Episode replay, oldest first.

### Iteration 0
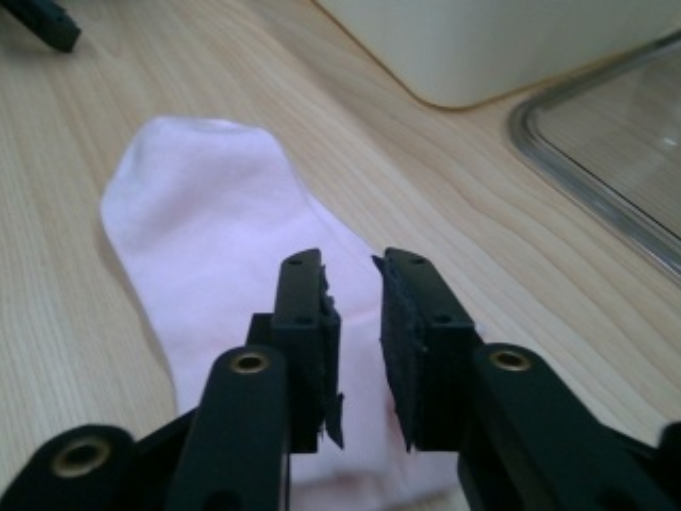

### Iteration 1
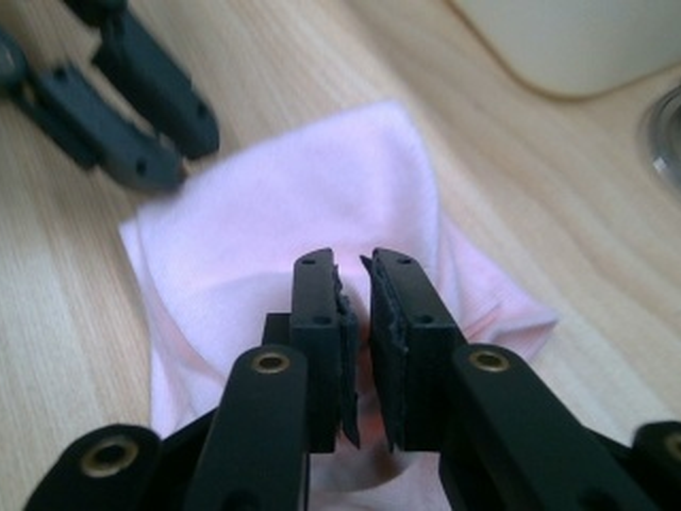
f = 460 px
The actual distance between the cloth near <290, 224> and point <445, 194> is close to 6.4 cm.
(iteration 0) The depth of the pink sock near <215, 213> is 19.5 cm.
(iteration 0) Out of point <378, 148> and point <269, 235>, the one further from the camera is point <378, 148>.
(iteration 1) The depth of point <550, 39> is 15.7 cm.
